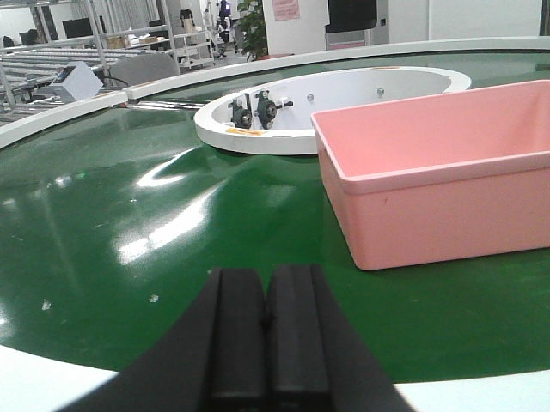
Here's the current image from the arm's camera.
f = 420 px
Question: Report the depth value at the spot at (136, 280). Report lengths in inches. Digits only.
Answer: 17.4

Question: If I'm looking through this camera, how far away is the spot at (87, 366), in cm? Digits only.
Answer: 34.3

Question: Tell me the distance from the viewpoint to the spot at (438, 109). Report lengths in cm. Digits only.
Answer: 56.2

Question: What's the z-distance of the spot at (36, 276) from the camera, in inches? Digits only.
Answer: 18.8

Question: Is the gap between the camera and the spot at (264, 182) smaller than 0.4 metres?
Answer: no

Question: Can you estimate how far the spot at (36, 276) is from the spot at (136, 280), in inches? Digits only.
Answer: 5.0

